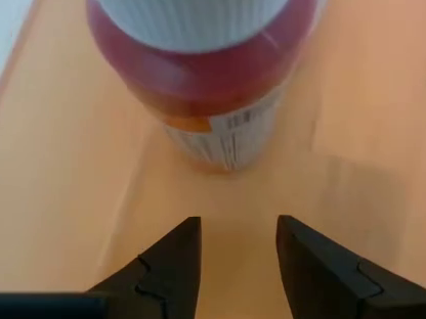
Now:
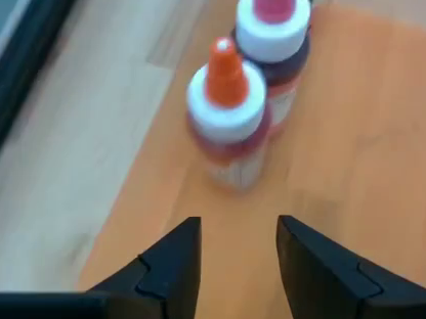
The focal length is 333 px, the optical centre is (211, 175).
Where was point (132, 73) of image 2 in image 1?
out of view
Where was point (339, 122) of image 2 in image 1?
[393, 41]
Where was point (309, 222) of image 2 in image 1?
[350, 210]
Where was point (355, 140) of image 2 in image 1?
[421, 70]
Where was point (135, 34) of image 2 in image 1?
out of view
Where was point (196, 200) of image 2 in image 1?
[163, 183]
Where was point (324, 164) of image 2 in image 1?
[370, 112]
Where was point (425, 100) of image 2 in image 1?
out of view
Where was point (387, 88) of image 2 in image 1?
out of view
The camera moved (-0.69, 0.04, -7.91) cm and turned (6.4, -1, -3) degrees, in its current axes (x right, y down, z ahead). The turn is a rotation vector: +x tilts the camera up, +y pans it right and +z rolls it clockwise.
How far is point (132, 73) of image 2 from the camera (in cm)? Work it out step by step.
Same point in image 1: out of view, so can't triangulate
Depth ≈ 22.6 cm
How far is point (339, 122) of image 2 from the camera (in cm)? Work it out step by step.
Same point in image 1: (393, 41)
Lens distortion: small
With the camera's turn undone = (393, 41) rotated by (-6.4, 1, 3) degrees = (400, 91)
Disparity in x = 400 - 339 = 61 px
Pixels from centre = 400 - 211 = 189 px
Depth = (focal length × move right - pixels from centre × move ahead) / disparity = (333 × (-0.69) - 189 × (-7.91)) / 61 = (-229.77 - (-1494.99)) / 61 = 1265.22 / 61 = 20.7 cm
